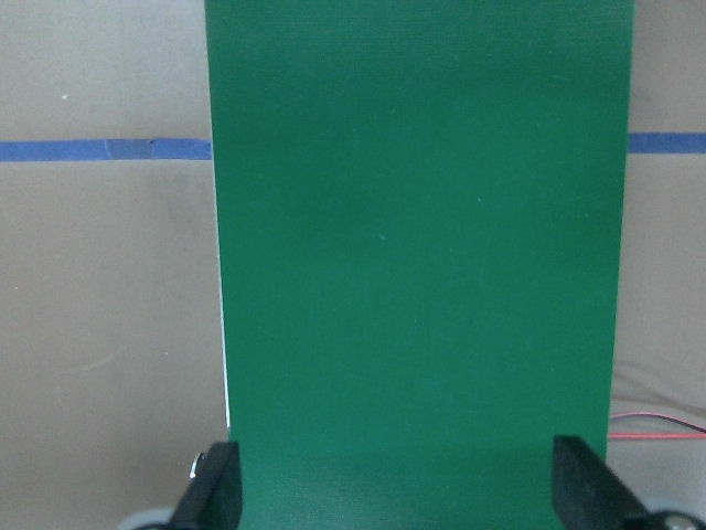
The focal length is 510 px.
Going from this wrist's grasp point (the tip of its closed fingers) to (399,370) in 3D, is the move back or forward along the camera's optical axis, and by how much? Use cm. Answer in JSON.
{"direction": "forward", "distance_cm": 3.8}

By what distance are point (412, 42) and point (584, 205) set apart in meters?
0.085

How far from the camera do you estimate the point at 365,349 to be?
7.75 inches

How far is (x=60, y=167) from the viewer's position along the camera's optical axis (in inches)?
10.17

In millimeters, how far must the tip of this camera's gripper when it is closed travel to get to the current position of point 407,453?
48

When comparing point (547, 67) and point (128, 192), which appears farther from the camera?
point (128, 192)

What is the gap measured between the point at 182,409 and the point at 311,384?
0.115m

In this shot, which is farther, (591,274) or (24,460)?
(24,460)

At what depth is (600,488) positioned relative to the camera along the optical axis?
116 millimetres

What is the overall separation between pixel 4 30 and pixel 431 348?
0.832ft

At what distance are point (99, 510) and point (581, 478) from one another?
273 mm

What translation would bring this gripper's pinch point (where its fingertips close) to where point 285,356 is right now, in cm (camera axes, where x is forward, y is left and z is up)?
(3.7, 3.9, 2.3)

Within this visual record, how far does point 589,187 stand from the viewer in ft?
0.607

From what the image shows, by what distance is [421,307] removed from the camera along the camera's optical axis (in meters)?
0.194

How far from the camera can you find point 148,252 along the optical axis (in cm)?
26.4

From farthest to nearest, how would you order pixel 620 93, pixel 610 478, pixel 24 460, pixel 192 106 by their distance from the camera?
pixel 24 460
pixel 192 106
pixel 620 93
pixel 610 478

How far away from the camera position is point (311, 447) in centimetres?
20.3

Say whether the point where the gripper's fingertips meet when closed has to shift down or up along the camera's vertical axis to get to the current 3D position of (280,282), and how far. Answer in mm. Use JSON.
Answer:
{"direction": "up", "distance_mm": 51}

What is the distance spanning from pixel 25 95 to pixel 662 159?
0.316m

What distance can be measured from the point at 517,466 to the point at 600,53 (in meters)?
0.157

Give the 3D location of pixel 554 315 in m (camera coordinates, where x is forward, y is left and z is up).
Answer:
(0.193, -0.075, -0.019)

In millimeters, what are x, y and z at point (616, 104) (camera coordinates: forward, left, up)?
(180, -92, 57)

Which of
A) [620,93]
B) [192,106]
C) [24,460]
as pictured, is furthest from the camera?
[24,460]

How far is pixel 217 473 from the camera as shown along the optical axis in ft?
0.412

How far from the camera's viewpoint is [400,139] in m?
0.185

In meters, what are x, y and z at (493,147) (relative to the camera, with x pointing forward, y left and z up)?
(0.185, -0.050, 0.042)

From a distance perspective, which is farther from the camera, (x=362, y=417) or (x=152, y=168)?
(x=152, y=168)
